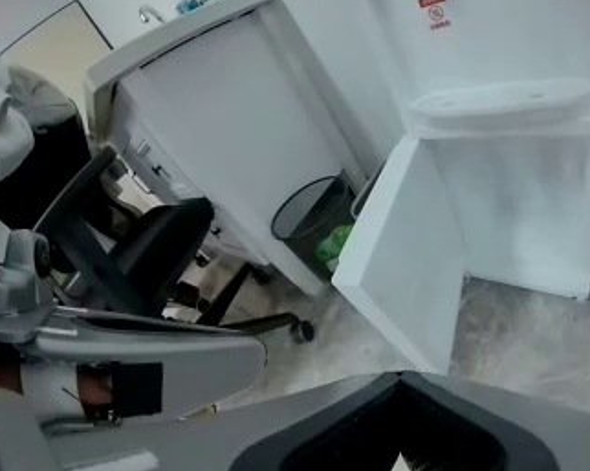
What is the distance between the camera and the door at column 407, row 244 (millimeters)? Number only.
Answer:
322
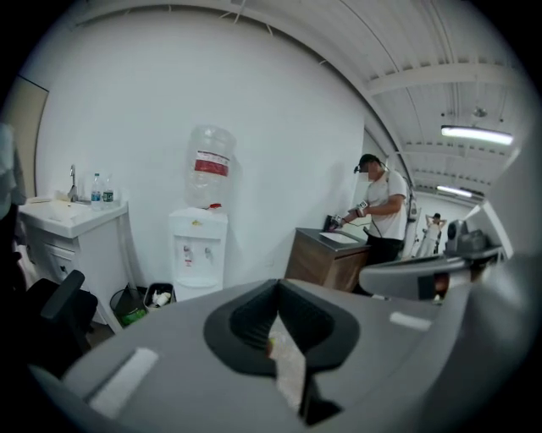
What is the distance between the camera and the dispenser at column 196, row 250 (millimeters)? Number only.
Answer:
597
